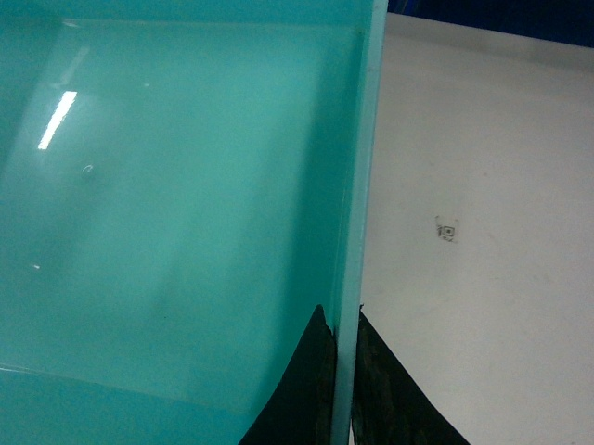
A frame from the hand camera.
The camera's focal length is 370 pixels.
How far is the point at (96, 231) from where the picture was taken? Use a full sentence. -> Seen from the camera, the point at (96, 231) lies at a depth of 21.2 centimeters.
How far is the small printed marker at (447, 231) from where the picture was taken? Use a full sentence. -> Seen from the camera, the small printed marker at (447, 231) lies at a depth of 27.9 centimeters.
How far is the point at (56, 311) from where the picture was taken? Use a full sentence. -> Seen from the camera, the point at (56, 311) lies at a depth of 20.0 centimeters.
How far is the point at (137, 381) from where the picture was taken? Use a full sentence. -> Seen from the camera, the point at (137, 381) lies at a depth of 18.3 centimeters.
How far is the point at (441, 143) from where the picture was taken? Use a full sentence. -> Seen from the camera, the point at (441, 143) lies at a depth of 30.4 centimeters.
